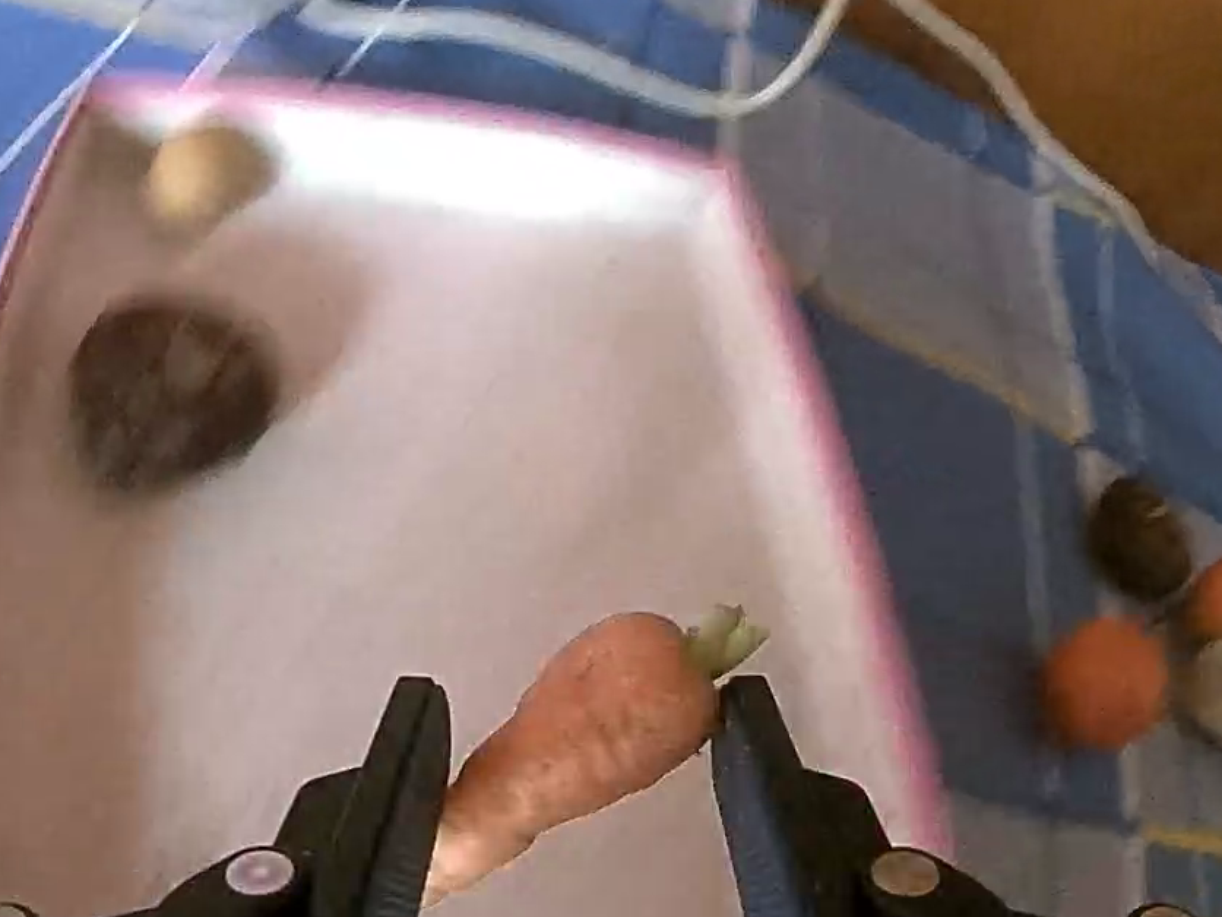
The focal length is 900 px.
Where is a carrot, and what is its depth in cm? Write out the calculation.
Pixel: (620, 708)
Endpoints: (532, 683), (618, 800)
Size in the image = √((618 - 532)² + (800 - 683)²) = 145 px
Real size ≈ 1.8 cm
Depth = focal length · real size / size in the image = 900 · 1.8 / 145 = 11.2 cm
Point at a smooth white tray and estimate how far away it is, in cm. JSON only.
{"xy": [554, 404], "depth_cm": 22.1}
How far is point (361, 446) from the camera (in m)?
0.20
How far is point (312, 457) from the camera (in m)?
0.19
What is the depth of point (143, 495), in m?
0.17
